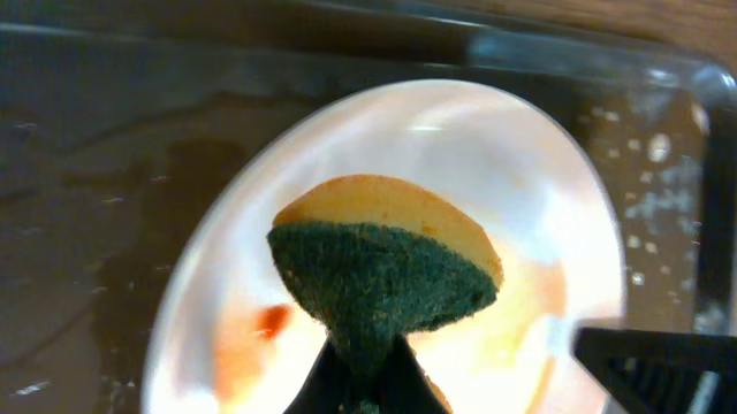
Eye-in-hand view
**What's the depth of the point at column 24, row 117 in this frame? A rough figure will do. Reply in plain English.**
Around 9 centimetres.

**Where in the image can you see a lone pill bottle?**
I don't see any lone pill bottle in this image.

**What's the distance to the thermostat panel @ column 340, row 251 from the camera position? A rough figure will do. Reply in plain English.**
I can't find the thermostat panel in this picture.

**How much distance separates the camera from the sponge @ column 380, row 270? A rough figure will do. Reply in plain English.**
The camera is 7 centimetres from the sponge @ column 380, row 270.

